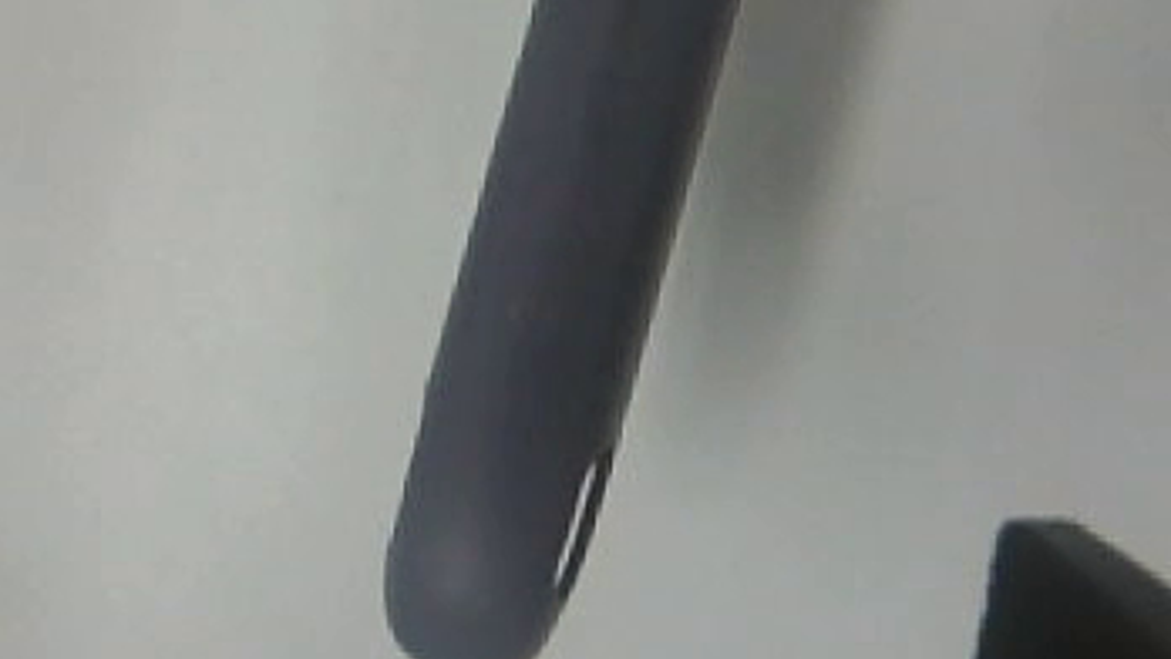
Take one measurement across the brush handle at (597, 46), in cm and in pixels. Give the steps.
Physical size ≈ 2.7 cm
Endpoints: (529, 27), (714, 79)
Size in pixels = √((714 − 529)² + (79 − 27)²) = 192 px
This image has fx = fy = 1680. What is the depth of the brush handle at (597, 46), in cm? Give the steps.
Distance from the camera = focal length × physical size / size in pixels = 1680 × 2.7 / 192 = 23.6 cm
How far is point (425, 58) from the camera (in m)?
0.357
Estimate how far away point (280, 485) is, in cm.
36.3
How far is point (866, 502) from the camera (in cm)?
34.9
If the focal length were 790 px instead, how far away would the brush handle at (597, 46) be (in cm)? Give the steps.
Distance from the camera = focal length × physical size / size in pixels = 790 × 2.7 / 192 = 11.1 cm
